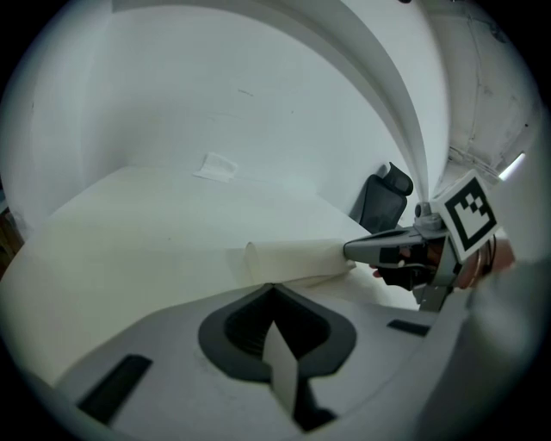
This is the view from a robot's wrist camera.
(1) What's the depth of the point at (188, 149) in this frame?
Options: 65.0 centimeters | 33.3 centimeters
Solution: 33.3 centimeters
(2) The point at (171, 186) vs the point at (187, 238): how much deeper into the scene is the first?
Options: 9.7 centimeters | 17.7 centimeters | 5.4 centimeters
Solution: 9.7 centimeters
(3) How far does the camera sit from the point at (210, 176)?
Options: 36.9 centimeters | 107.5 centimeters | 21.6 centimeters | 63.0 centimeters
Solution: 36.9 centimeters
(4) Is the point at (274, 146) at a shallower depth than the point at (204, 253)?
Options: No | Yes
Solution: No
(5) Camera distance of the point at (181, 133)?
Options: 29.9 centimeters | 16.7 centimeters
Solution: 29.9 centimeters
(6) Tell me how far it is between the point at (204, 253) and the point at (188, 149).
Options: 67.7 centimeters | 20.9 centimeters | 11.6 centimeters | 37.6 centimeters
Solution: 37.6 centimeters
